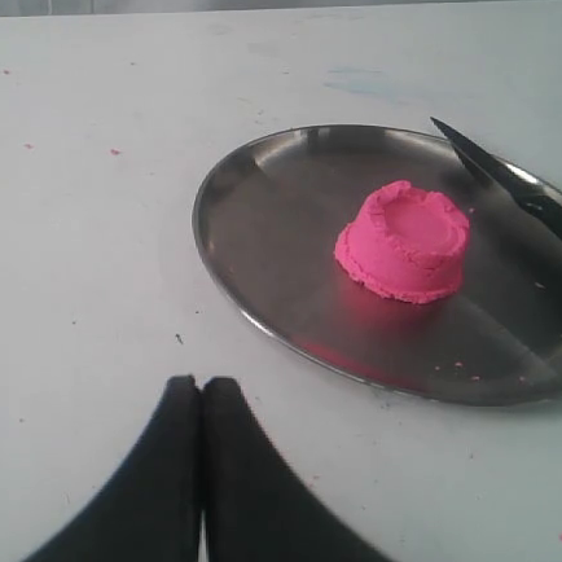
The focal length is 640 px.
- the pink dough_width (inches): 2.6
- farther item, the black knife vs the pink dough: black knife
